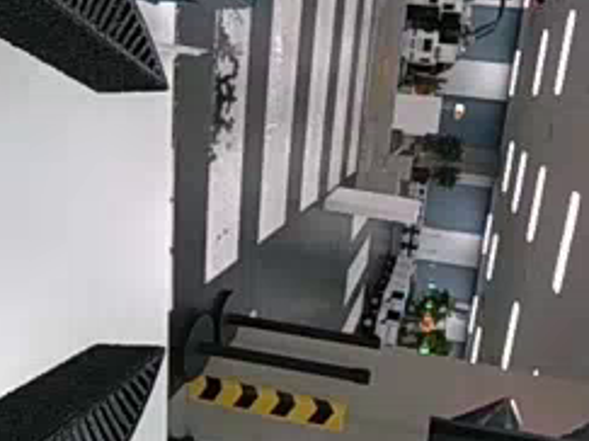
nearer item, pixel x=444, y=437 vs pixel x=197, y=379: pixel x=444, y=437
pixel x=355, y=78 range from camera: 18.5 feet
depth reading for pixel x=236, y=20: 8.5 feet
